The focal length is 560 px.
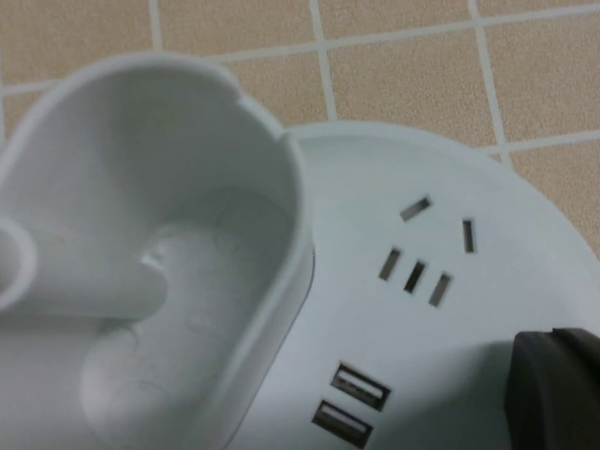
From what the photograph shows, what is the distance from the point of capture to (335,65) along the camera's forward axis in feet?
0.53

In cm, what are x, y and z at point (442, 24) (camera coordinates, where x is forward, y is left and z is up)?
(16.2, -4.1, 5.8)

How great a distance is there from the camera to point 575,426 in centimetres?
8.3

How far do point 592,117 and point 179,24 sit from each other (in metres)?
0.12

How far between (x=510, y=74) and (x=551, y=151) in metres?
0.03

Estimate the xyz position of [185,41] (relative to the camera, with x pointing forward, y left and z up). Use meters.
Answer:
(0.164, 0.032, 0.052)

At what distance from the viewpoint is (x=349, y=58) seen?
0.16 meters

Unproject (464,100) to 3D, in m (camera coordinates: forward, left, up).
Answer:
(0.157, -0.046, 0.035)

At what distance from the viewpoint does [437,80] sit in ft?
0.52

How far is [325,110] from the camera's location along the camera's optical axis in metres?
0.16

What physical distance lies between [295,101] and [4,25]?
82 mm

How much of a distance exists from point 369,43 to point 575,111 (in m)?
0.06

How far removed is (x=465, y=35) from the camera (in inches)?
6.33

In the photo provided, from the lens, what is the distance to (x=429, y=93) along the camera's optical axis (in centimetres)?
15.8

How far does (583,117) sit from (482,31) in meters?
0.04

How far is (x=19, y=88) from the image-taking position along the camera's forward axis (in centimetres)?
16.0

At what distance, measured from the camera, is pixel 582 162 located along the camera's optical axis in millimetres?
152
